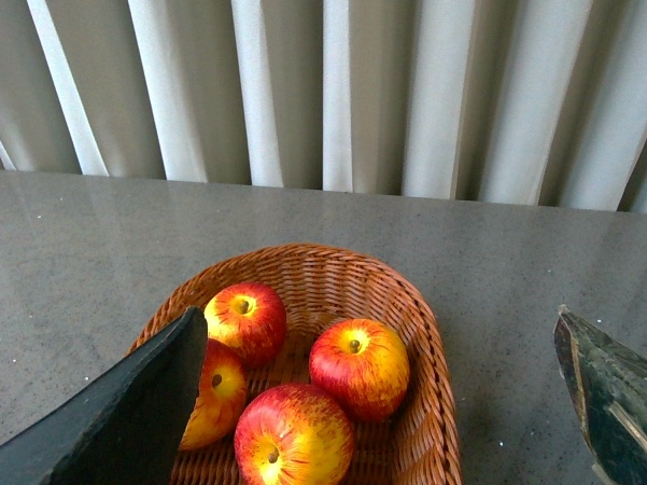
The red-yellow apples at (361, 365) sits 20.0 centimetres from the gripper's fingertips.
